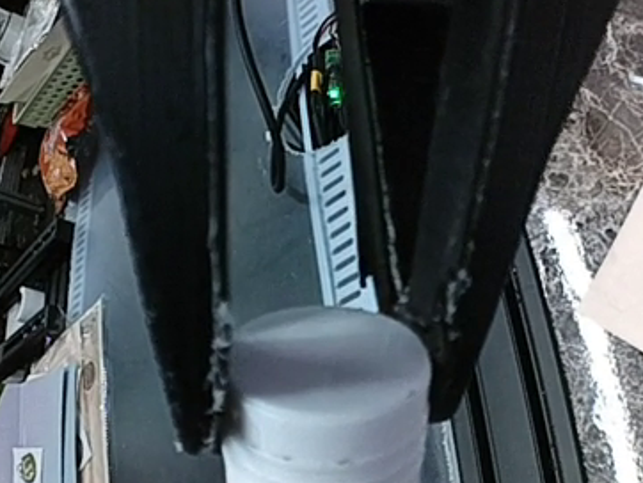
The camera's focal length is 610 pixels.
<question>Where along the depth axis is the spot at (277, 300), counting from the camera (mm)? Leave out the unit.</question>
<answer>379</answer>
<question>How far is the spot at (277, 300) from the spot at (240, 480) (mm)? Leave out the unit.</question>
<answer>314</answer>
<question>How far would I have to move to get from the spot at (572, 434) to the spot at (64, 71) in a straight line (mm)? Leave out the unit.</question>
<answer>702</answer>
